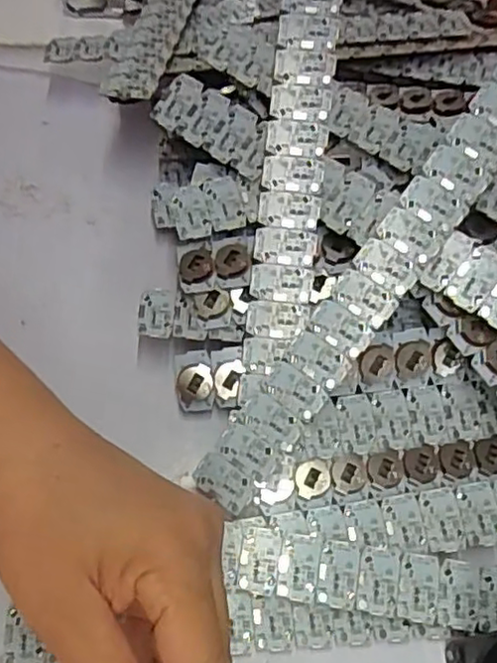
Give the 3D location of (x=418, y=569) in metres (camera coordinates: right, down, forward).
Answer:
(0.078, 0.108, 0.292)

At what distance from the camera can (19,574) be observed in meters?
0.206

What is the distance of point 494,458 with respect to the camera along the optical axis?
1.066 ft

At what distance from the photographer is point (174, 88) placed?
368mm

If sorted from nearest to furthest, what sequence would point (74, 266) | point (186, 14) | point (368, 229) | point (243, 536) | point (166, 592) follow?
1. point (166, 592)
2. point (243, 536)
3. point (368, 229)
4. point (74, 266)
5. point (186, 14)

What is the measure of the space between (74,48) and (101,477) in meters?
0.304

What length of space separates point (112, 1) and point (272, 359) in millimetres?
295

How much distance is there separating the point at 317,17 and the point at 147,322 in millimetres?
175

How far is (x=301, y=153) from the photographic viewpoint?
13.33 inches

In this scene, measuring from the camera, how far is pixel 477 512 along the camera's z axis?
1.009 feet

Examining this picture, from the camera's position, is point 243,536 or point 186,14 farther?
point 186,14

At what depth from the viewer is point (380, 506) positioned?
309mm

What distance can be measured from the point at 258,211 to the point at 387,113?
0.284ft

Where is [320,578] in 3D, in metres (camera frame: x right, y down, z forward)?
(0.033, 0.112, 0.289)

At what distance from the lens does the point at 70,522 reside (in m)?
0.205

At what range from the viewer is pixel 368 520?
0.306 metres

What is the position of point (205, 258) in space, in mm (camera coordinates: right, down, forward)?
(-22, -36, 336)

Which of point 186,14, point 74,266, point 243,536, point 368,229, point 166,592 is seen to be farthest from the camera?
point 186,14

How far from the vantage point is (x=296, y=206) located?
33.4cm

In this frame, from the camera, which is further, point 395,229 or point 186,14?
point 186,14

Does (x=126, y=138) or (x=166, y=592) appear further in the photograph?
(x=126, y=138)

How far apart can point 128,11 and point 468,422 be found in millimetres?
350

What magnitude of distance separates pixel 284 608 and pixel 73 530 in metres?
0.126
